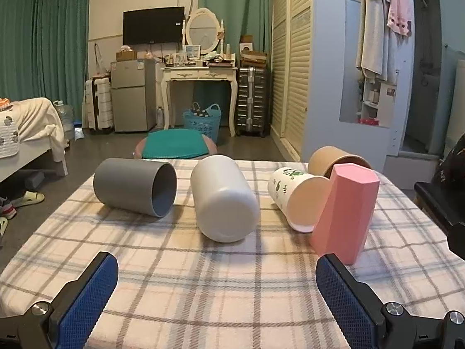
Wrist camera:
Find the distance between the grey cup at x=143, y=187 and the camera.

~29.3 cm

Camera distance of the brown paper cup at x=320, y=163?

~33.6 cm

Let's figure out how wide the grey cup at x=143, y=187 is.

~6.4 cm

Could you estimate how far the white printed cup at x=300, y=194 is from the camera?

~27.7 cm

